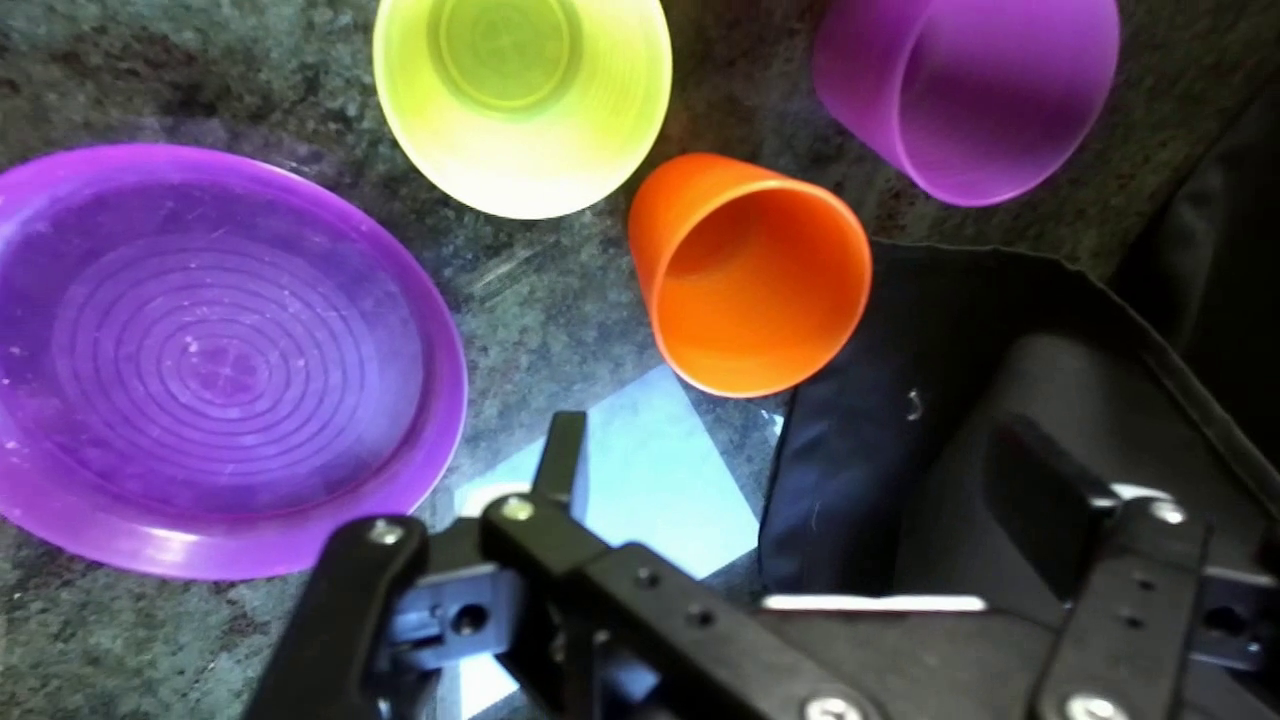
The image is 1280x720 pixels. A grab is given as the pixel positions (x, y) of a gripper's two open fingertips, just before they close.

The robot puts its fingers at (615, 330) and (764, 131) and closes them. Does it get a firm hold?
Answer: Yes

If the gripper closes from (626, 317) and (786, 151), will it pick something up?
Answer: Yes

